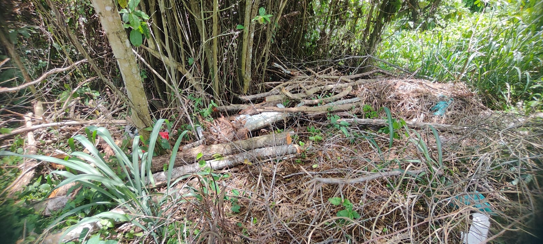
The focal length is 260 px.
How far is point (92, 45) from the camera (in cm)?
276.4
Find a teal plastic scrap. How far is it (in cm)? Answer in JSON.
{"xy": [475, 201], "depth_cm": 165.3}
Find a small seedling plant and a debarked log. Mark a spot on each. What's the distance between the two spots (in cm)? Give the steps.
Small seedling plant: pixel (346, 209), depth ≈ 174.1 cm
Debarked log: pixel (228, 161), depth ≈ 224.6 cm
Offset in the image plane ≈ 90.1 cm
Depth offset = 224.6 − 174.1 = 50.5 cm
Distance = √(offset in the image plane² + depth offset²) = √(90.1² + 50.5²) = 103.3 cm
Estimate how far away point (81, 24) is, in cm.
262.8
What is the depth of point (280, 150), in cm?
233.3
